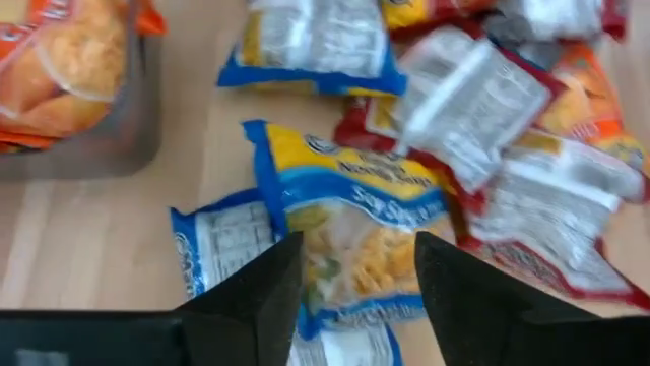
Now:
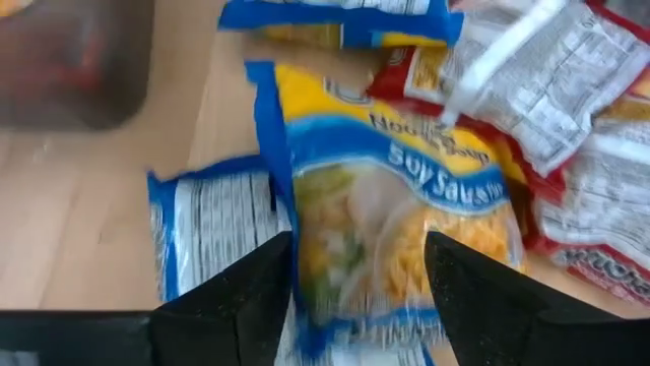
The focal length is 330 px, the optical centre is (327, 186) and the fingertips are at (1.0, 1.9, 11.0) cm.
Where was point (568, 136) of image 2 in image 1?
[483, 166]
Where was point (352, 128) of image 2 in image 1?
[326, 176]
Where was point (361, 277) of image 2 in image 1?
[338, 282]
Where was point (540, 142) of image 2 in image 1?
[466, 171]
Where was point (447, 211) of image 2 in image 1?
[397, 229]
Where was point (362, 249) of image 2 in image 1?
[338, 264]
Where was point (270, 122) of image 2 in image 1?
[268, 173]
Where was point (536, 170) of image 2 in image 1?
[464, 189]
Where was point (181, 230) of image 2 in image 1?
[203, 251]
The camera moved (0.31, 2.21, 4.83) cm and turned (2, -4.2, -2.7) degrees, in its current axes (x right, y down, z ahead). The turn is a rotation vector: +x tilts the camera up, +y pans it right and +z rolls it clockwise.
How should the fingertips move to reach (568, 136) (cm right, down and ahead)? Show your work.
Match in image 1: (483, 166)
Lens distortion: small
Corrected for the turn = (483, 166) rotated by (-2, 4.2, 2.7) degrees = (514, 185)
Disparity in x = 514 − 568 = -54 px
Pixels from centre = 514 − 327 = 187 px
Depth = (focal length × move right − pixels from centre × move ahead) / disparity = (330 × 0.31 − 187 × 4.83) / (-54) = (102.3 − 903.21) / (-54) = -800.91 / (-54) = 14.8 cm
Right of the camera = (x − centre x) × depth / focal length = (568 − 327) × 14.8 / 330 = 10.8 cm
Down from the camera = (y − centre y) × depth / focal length = (136 − 186) × 14.8 / 330 = -2.2 cm
Offset = (right, down, depth) − fingertips = (10.8, -2.2, 14.8) − (1.0, 1.9, 11.0) = (9.8, -4.1, 3.8) cm
Would the fingertips close on that exact spot? no
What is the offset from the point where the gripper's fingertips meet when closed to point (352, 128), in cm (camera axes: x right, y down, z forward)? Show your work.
Match in image 1: (326, 176)
Lens distortion: small
Corrected for the turn = (326, 176) rotated by (-2, 4.2, 2.7) degrees = (350, 188)
Disparity in y = 188 − 128 = 60 px
Pixels from centre = 188 − 186 = 2 px
Depth = (focal length × move down − pixels from centre × move ahead) / disparity = (330 × 2.21 − 2 × 4.83) / 60 = (729.3 − 9.66) / 60 = 719.64 / 60 = 12.0 cm
Right of the camera = (x − centre x) × depth / focal length = (352 − 327) × 12.0 / 330 = 0.9 cm
Down from the camera = (y − centre y) × depth / focal length = (128 − 186) × 12.0 / 330 = -2.1 cm
Offset = (right, down, depth) − fingertips = (0.9, -2.1, 12.0) − (1.0, 1.9, 11.0) = (-0.1, -4.0, 1.0) cm
Would the fingertips close on that exact spot? no
